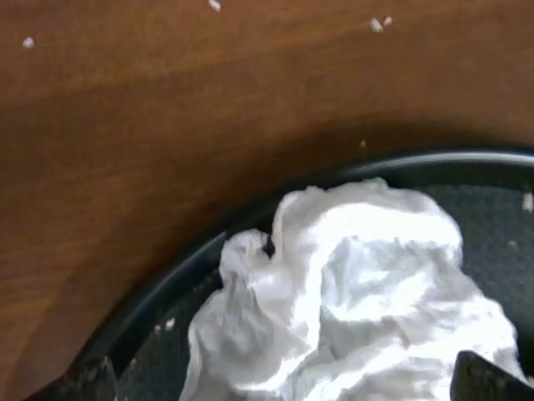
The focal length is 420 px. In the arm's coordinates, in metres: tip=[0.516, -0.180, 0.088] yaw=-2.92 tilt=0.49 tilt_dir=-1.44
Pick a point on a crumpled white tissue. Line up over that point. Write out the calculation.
Crumpled white tissue: pixel (345, 304)
Where the gripper would land: (278, 331)
Gap right in the image ≈ 0.024 m
Gap up in the image ≈ 0.009 m
Image right, in the arm's axes = (cos(yaw), sin(yaw)) = (cos(-2.92), sin(-2.92)) = (-0.976, -0.220)
Image up, in the arm's axes = (-sin(yaw), cos(yaw)) = (0.220, -0.976)
Move = gap right × image right + gap up × image up = 0.024 × (-0.976, -0.220) + 0.009 × (0.220, -0.976) = (-0.021, -0.014) m
Target = tip + move = (0.516, -0.180) + (-0.021, -0.014) = (0.495, -0.194) m
Distance to move = √((-0.021)² + (-0.014)²) = 0.025 m
Lined up to begin with (within 0.02 m)? 0.025 ≥ 0.02, so no
